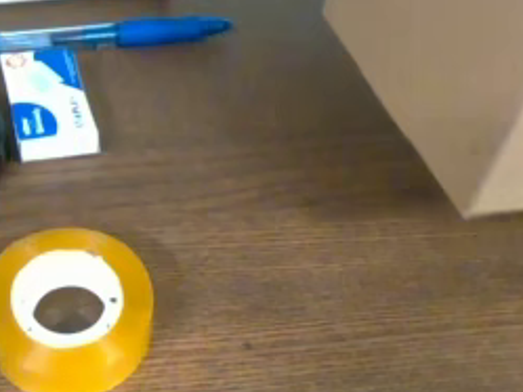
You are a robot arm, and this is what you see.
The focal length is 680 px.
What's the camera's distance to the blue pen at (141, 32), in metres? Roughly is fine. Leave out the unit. 0.32
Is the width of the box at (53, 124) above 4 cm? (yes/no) No
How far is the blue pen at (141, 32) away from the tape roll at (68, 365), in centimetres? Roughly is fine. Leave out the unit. 18
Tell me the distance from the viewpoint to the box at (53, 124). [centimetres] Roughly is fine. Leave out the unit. 27
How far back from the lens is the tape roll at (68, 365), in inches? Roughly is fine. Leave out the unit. 8
